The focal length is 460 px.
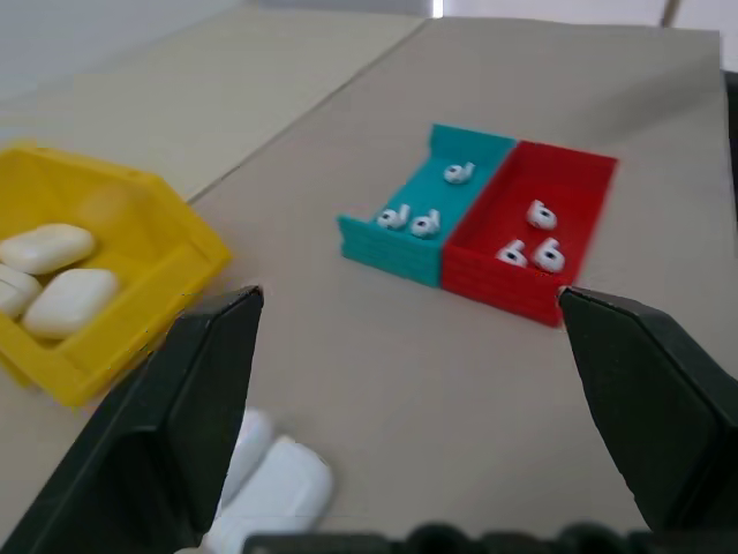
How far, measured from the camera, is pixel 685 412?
6.4cm

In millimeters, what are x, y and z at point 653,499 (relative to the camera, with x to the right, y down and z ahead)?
(44, 34, 70)

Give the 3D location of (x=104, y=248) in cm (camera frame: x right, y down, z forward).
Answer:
(-18.4, -2.2, 31.4)

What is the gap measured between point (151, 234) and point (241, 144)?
7.05 inches

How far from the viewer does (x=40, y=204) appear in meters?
0.309

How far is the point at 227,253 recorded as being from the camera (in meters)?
0.260

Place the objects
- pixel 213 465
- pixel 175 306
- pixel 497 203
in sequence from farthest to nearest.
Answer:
pixel 497 203
pixel 175 306
pixel 213 465

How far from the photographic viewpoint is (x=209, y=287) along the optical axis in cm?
28.9

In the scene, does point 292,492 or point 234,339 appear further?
point 292,492

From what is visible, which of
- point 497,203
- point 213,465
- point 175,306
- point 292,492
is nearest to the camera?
point 213,465

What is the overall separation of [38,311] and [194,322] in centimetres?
24.2

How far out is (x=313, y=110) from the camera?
18.89 inches

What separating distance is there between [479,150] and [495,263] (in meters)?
0.153

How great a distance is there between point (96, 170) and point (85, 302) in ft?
0.265

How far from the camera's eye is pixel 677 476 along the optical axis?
6.5 centimetres

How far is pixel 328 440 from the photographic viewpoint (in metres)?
0.205

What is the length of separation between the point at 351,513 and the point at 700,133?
16.50 inches

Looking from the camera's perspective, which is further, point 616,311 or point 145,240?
point 145,240

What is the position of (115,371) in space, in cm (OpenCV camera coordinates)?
(-11.8, 4.3, 21.1)

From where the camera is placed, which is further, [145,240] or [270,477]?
[145,240]

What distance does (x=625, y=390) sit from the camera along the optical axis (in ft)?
0.255

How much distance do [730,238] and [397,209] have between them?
0.707 feet

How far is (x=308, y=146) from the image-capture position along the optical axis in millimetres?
421
